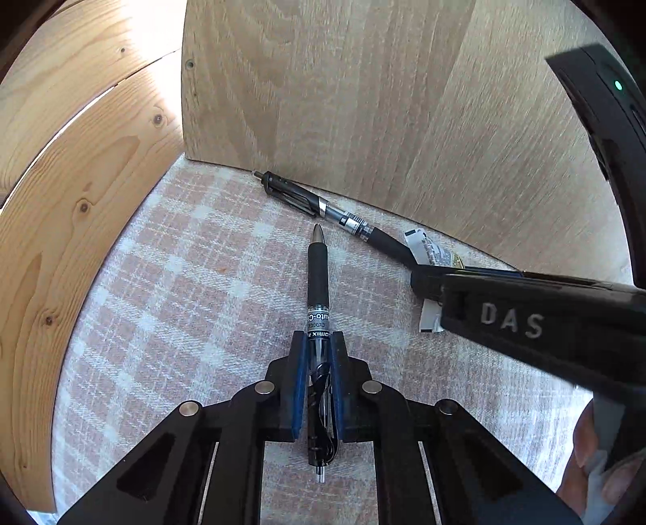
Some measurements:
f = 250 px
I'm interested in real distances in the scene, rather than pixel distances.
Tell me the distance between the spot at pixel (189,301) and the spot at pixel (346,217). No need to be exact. 5 inches.
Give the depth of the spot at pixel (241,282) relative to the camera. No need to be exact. 6 inches.
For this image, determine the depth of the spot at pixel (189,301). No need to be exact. 5 inches.
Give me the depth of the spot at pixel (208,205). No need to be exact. 7 inches.
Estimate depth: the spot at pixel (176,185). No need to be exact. 7 inches.
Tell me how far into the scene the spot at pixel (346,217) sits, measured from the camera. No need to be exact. 7 inches.
